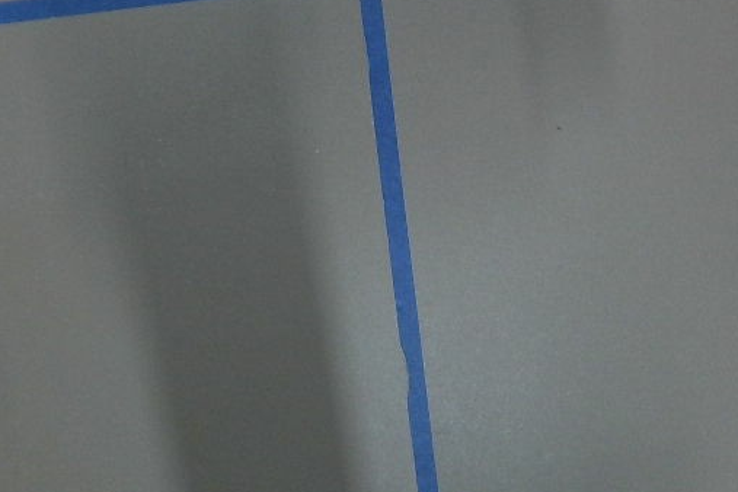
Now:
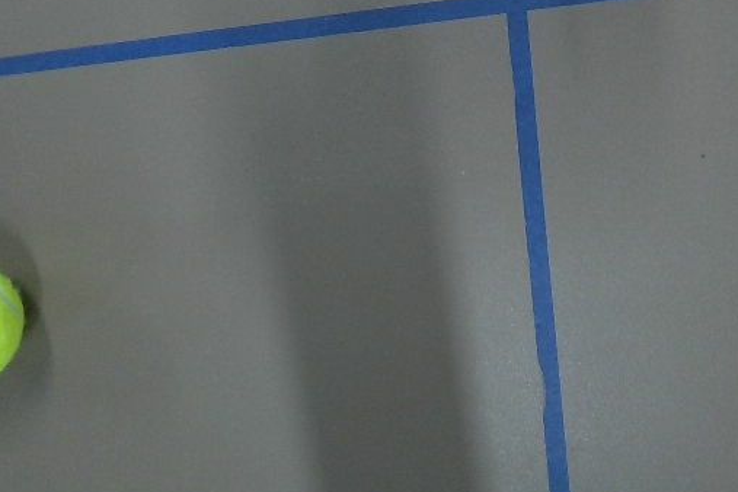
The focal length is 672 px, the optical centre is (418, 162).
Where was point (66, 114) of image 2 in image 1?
out of view
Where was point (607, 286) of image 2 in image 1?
[469, 264]
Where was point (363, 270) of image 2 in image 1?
[212, 258]
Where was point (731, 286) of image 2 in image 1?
[590, 259]
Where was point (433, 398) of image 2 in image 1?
[292, 389]
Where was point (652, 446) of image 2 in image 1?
[518, 424]
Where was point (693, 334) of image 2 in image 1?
[555, 309]
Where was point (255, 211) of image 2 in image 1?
[90, 199]
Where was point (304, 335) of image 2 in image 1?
[151, 331]
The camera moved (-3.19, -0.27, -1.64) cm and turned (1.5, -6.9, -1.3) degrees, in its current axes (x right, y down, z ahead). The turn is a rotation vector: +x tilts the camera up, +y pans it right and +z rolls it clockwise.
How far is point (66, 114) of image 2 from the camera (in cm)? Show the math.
Same point in image 1: out of view, so can't triangulate
Estimated depth ≈ 36.5 cm
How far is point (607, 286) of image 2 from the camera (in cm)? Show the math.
Same point in image 1: (469, 264)
Lens distortion: small
Without the rotation = (469, 264) rotated by (-1.5, 6.9, 1.3) degrees = (549, 286)
Parallax in x = 549 - 607 = -58 px
Pixels from centre = 549 - 418 = 131 px
Depth = (focal length · move right - pixels from centre · move ahead) / parallax = (672 · (-3.19) - 131 · (-1.64)) / (-58) = (-2143.68 - (-214.84)) / (-58) = -1928.84 / (-58) = 33.3 cm
